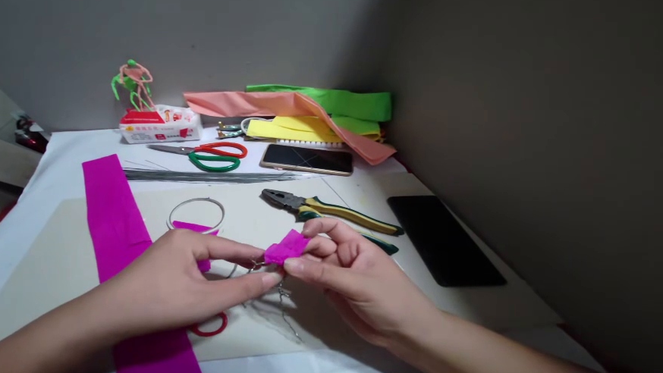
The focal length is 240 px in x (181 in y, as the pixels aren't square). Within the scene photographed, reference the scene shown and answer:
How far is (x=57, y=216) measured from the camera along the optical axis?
0.25m

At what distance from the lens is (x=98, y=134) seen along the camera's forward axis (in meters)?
0.42

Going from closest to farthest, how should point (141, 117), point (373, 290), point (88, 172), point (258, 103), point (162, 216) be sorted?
point (373, 290) → point (162, 216) → point (88, 172) → point (141, 117) → point (258, 103)

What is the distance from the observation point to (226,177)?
0.39 meters

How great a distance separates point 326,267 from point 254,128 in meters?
0.43

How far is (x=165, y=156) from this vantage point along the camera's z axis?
1.322 feet

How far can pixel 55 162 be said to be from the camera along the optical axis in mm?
339

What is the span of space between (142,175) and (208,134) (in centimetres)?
20.7

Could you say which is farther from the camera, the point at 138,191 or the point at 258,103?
the point at 258,103

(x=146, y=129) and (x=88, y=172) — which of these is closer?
(x=88, y=172)

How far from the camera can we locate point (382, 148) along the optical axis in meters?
0.48

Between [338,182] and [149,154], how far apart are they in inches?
14.99

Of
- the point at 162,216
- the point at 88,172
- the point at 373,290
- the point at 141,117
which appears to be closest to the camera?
the point at 373,290

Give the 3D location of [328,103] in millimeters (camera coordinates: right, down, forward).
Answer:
(-8, -253, 574)

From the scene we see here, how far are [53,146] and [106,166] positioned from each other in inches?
8.40

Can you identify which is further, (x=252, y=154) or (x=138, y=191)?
(x=252, y=154)

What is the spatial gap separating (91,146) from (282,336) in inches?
23.28

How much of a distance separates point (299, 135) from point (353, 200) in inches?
9.19

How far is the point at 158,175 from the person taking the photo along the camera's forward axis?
0.36 metres

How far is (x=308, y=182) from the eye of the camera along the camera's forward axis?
418 millimetres

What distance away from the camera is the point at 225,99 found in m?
0.47

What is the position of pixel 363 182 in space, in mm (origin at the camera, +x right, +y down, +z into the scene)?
(50, -8, 444)

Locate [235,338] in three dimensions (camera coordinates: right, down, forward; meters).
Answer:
(-0.091, 0.203, 0.215)
